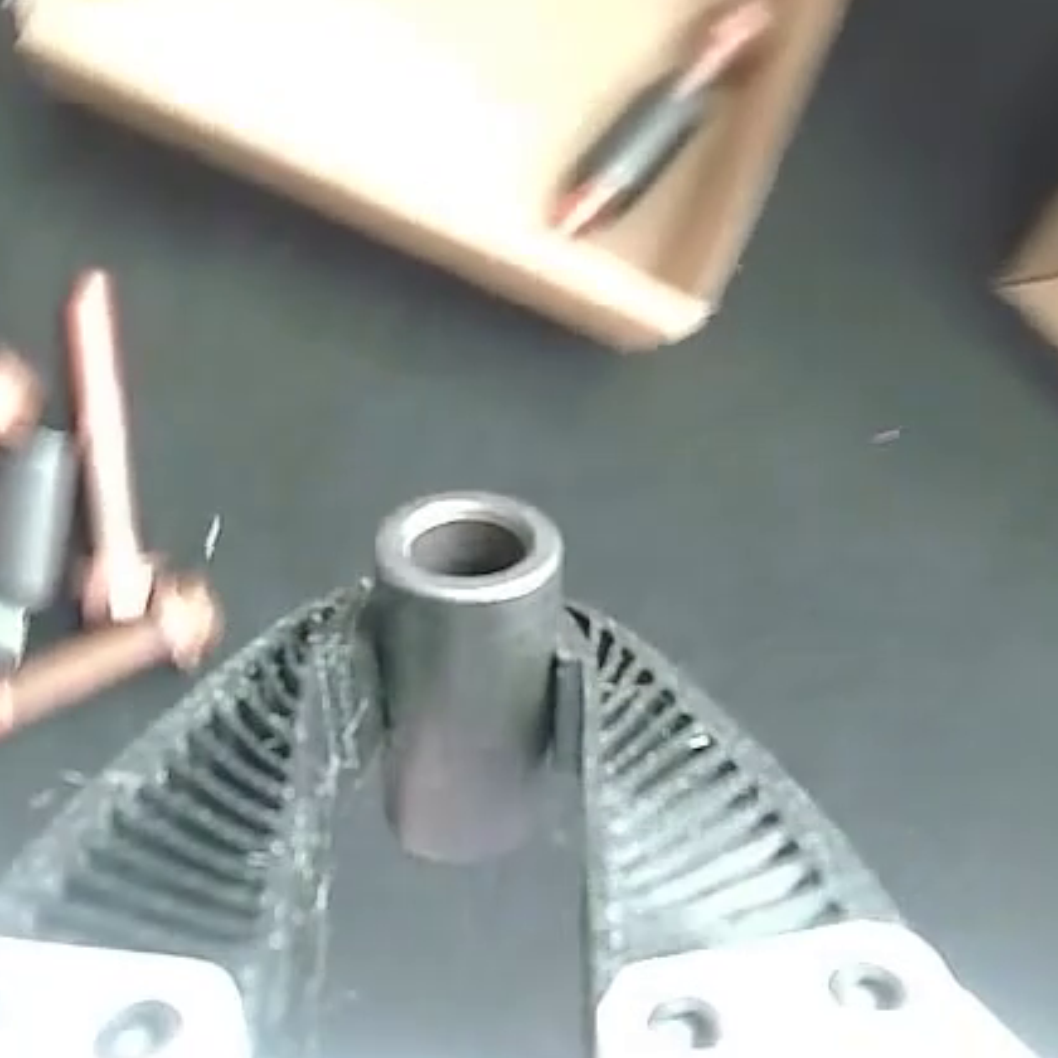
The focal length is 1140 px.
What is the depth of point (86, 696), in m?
0.273
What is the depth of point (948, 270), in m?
0.331
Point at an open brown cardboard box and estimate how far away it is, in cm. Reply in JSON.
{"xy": [449, 13], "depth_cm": 29.0}
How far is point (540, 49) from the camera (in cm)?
29.6
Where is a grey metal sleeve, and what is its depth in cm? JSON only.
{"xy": [467, 696], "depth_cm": 11.9}
